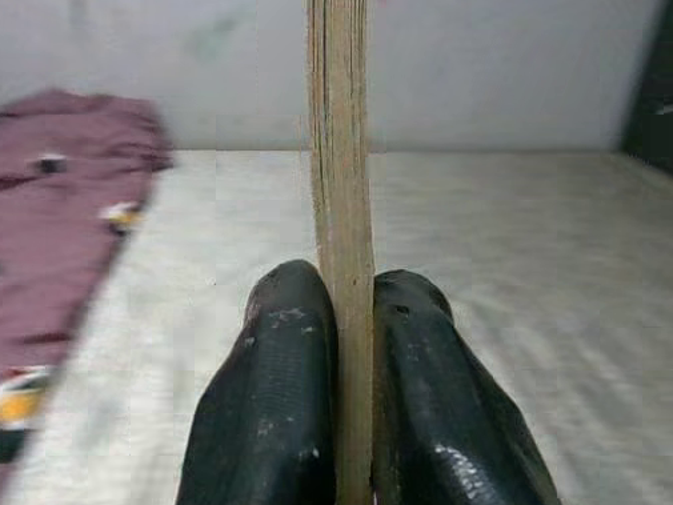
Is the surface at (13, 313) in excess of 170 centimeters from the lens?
No
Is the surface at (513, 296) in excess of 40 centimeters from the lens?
Yes
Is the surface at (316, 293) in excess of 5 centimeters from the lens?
Yes
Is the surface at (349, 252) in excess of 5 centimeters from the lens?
Yes
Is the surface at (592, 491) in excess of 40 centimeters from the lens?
Yes
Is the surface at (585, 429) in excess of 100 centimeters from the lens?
No
